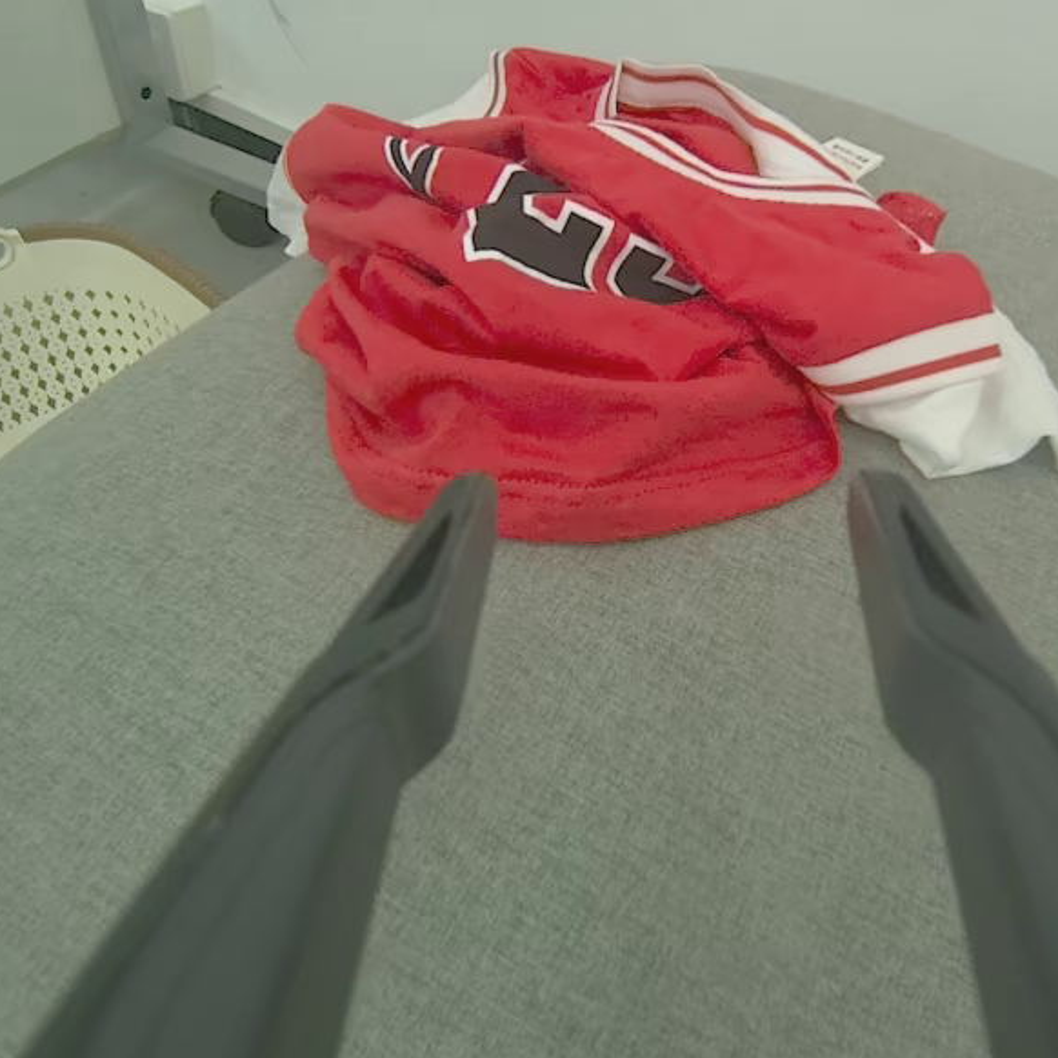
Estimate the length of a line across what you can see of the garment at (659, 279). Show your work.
Physical span ~ 19.0 cm
Opposite edges: (298, 336), (929, 238)
Apparent span = sqrt((929 - 298)**2 + (336 - 238)**2) = 639 px
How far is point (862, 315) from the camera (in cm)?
24.2
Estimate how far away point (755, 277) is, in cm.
25.2
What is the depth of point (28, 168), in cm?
71.6
